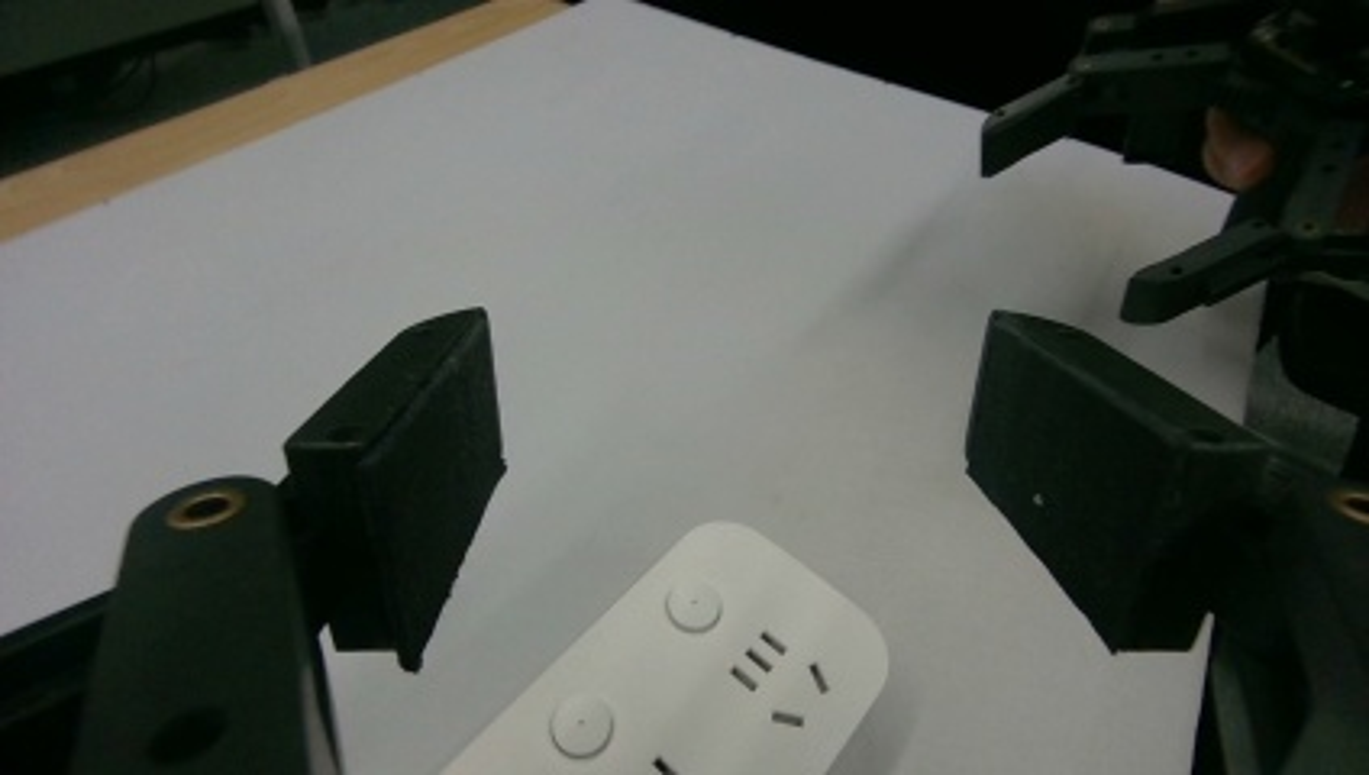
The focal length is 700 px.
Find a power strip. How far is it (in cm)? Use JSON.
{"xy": [721, 679], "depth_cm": 18.2}
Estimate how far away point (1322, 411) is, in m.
0.293
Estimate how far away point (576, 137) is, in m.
0.433
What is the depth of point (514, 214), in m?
0.373
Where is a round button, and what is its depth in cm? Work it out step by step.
Location: (582, 718)
Opposite edges: (550, 726), (611, 726)
Size in the image = 611 - 550 = 61 px
Actual size ≈ 1.5 cm
Distance = focal length · actual size / size in the image = 700 · 1.5 / 61 = 17.2 cm
